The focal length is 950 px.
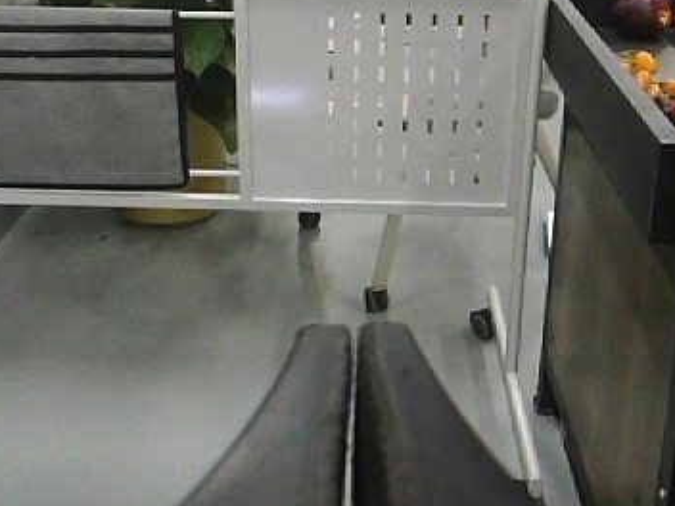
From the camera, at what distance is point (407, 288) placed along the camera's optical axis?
7.078ft

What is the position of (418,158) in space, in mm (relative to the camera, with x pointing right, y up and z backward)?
(131, 152, -1520)

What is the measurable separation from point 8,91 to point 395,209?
643 millimetres

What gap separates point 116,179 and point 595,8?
2.690 ft

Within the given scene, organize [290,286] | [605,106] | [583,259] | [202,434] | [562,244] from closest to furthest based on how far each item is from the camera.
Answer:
[605,106], [583,259], [562,244], [202,434], [290,286]

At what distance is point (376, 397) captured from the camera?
0.10m

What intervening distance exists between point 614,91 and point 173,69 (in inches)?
28.21

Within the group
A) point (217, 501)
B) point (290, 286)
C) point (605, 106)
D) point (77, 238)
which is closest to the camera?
point (217, 501)

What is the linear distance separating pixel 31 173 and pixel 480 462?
1567mm

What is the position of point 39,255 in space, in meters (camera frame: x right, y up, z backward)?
(-0.709, -0.005, -2.294)

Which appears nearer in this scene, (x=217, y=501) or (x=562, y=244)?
(x=217, y=501)

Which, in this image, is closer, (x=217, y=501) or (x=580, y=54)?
(x=217, y=501)

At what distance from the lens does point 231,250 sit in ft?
7.62

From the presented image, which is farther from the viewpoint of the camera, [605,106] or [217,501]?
[605,106]

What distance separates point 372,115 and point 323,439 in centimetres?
142.2

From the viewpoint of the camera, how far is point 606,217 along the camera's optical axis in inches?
48.74

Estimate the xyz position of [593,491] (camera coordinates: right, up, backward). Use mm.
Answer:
(354, -329, -1359)

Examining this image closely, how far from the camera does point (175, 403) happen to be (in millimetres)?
1767

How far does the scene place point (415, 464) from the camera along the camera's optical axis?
86 mm

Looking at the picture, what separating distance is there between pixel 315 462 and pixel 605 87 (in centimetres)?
104.2

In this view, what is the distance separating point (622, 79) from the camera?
1020 millimetres

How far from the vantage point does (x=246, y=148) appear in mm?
1528

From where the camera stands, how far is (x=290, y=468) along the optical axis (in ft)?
0.28
